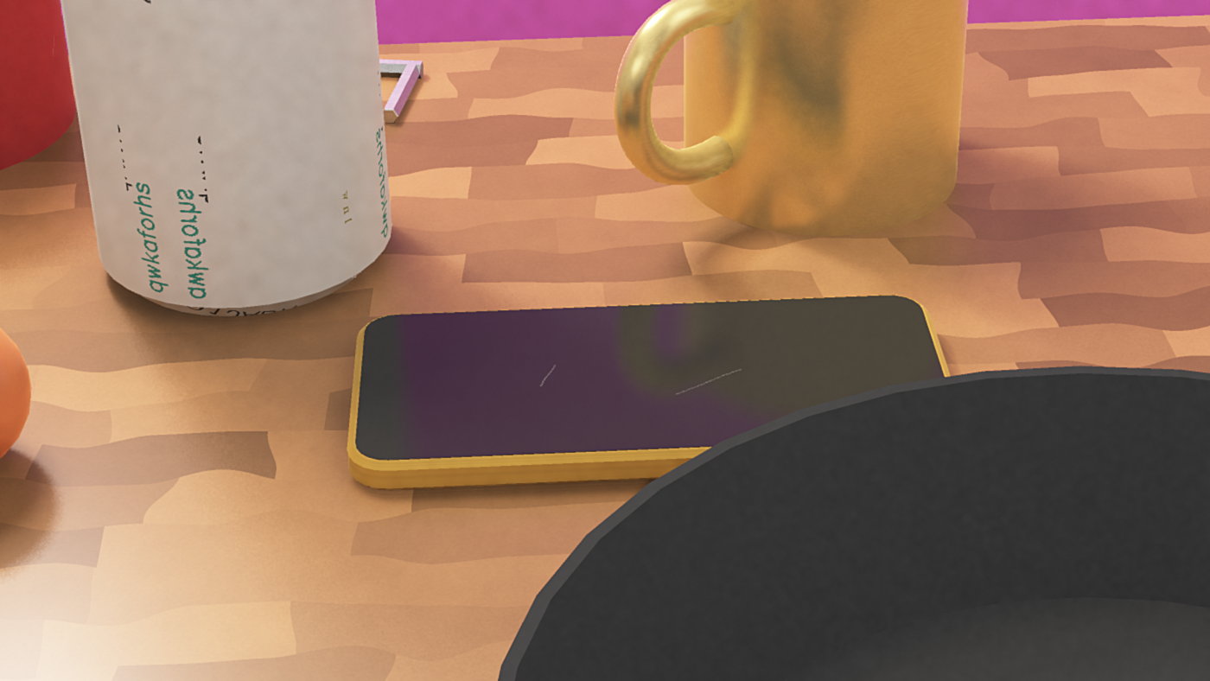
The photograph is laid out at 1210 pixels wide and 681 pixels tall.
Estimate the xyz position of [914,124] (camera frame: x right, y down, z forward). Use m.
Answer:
(0.084, -0.059, 0.626)

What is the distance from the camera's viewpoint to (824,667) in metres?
0.470

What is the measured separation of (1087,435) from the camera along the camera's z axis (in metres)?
0.488

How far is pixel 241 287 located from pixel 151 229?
0.027 meters

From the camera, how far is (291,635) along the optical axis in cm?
48.8

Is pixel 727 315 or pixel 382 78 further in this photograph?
pixel 382 78

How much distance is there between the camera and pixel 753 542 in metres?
0.466

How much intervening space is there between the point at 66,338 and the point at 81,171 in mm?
97

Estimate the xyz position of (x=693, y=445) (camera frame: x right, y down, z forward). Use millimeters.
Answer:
(21, 24, 533)

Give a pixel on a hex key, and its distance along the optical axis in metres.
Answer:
[402, 86], 0.713 metres

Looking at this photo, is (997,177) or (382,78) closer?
(997,177)

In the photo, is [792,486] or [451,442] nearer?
[792,486]

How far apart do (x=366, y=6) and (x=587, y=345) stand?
104mm

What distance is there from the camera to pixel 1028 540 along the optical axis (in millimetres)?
487

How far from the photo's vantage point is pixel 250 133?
572 mm

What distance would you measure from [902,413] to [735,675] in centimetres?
6.7

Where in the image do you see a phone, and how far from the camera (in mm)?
[610,384], 556 mm

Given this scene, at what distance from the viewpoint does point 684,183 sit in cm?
62.8

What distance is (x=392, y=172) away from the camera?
0.674m
